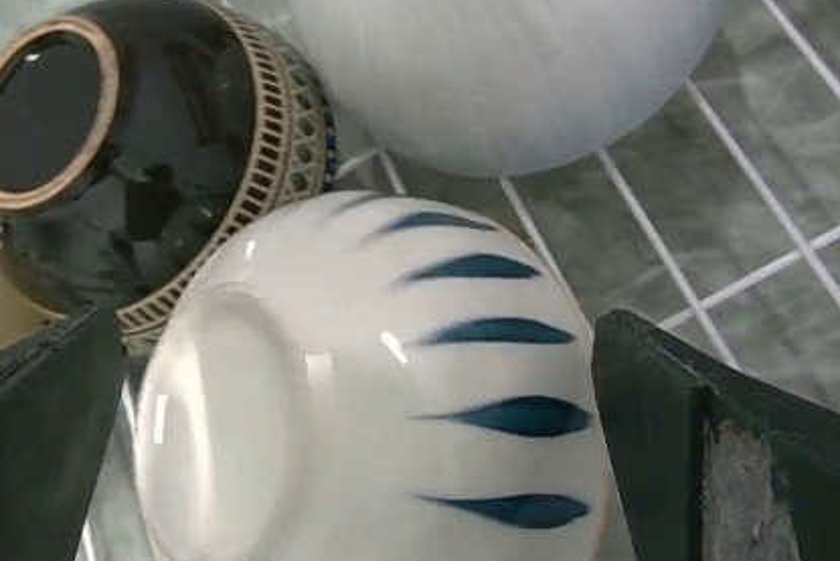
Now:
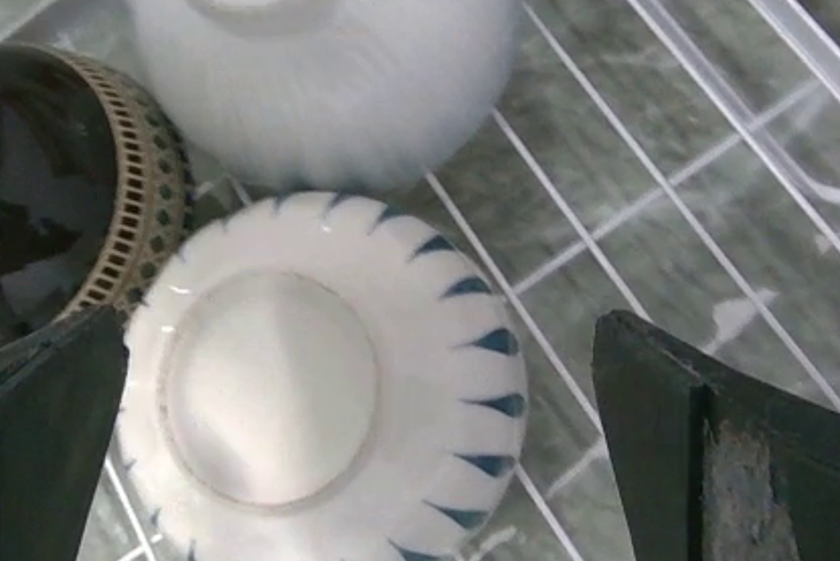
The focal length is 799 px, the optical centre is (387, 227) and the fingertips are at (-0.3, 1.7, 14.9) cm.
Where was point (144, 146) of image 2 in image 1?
[285, 102]
